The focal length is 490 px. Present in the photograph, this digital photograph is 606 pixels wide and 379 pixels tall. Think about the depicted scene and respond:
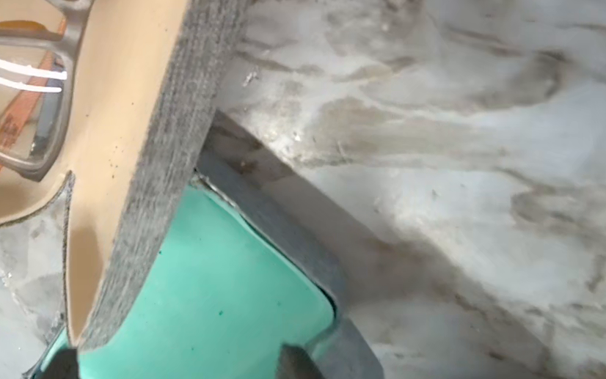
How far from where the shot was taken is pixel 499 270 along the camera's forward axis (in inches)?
6.22

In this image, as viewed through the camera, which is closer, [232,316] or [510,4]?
[510,4]

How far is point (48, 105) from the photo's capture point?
0.498 feet

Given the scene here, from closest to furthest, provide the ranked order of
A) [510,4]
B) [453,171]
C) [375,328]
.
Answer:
[510,4] < [453,171] < [375,328]

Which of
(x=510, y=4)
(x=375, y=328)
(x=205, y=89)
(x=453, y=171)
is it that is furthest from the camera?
(x=375, y=328)

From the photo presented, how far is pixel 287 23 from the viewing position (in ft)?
0.438

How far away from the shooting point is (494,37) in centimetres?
12.6

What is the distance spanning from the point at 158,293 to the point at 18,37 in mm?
109

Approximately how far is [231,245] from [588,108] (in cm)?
10.3

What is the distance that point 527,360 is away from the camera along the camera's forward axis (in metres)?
0.171

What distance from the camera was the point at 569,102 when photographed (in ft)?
0.430

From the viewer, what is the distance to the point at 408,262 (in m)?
0.164

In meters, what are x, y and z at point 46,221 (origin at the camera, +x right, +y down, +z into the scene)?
(-0.109, 0.014, 0.198)

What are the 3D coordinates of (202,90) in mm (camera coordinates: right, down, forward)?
(-20, -18, 95)

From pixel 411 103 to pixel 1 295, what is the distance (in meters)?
0.215

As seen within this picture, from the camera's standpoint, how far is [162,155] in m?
0.102

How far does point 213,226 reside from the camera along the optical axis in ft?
0.554

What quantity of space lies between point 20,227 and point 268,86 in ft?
0.451

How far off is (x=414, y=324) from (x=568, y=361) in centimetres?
3.8

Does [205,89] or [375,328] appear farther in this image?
[375,328]

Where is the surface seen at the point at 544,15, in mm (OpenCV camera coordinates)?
(52, -37, 122)

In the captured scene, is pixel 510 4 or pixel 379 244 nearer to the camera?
pixel 510 4

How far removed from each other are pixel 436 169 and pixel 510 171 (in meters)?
0.017
